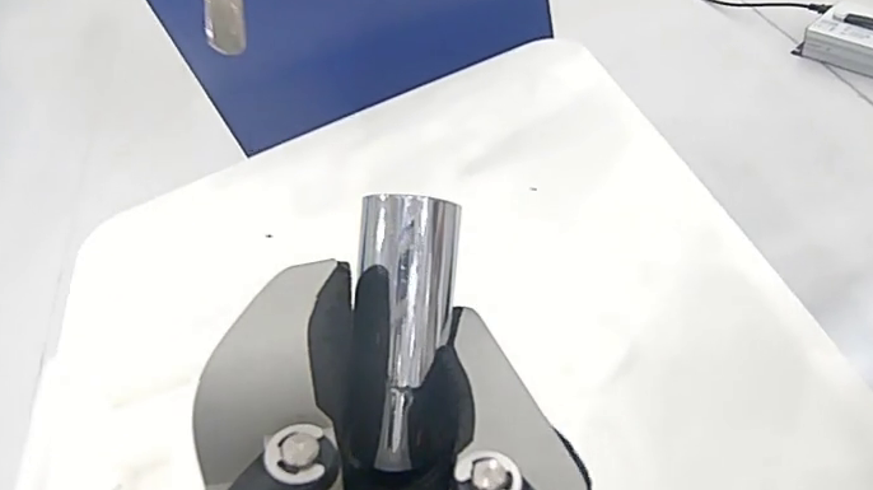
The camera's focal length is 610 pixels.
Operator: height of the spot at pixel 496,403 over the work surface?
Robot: 0.27 metres
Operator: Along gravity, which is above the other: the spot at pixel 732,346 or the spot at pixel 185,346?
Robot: the spot at pixel 185,346
